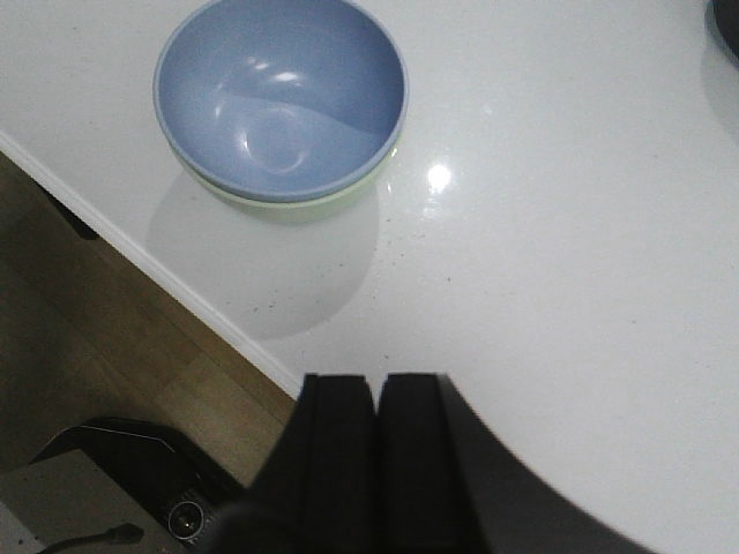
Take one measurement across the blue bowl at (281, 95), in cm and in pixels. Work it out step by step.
Physical span ≈ 13.2 cm
Opposite edges: (155, 101), (407, 101)
Span in the image = 407 − 155 = 252 px
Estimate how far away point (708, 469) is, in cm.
30.5
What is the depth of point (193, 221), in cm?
35.1
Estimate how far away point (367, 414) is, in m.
0.100
